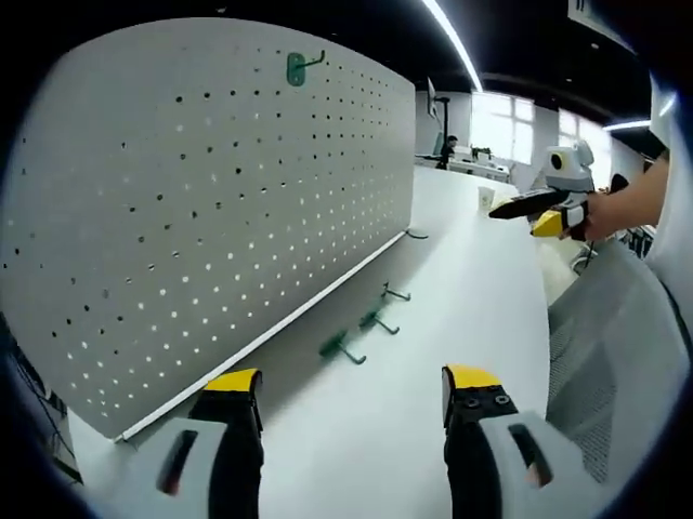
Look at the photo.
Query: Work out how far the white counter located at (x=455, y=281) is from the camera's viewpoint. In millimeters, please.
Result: 376 mm.
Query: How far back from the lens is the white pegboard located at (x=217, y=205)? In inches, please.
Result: 6.9 in.
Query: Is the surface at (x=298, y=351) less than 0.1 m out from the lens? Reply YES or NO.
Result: NO.
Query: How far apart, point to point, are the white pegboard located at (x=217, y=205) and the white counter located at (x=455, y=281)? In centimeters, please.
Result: 37.5 cm.
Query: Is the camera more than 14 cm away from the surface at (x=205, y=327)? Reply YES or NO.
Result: YES.
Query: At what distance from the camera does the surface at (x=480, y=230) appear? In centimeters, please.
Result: 57.7 cm.
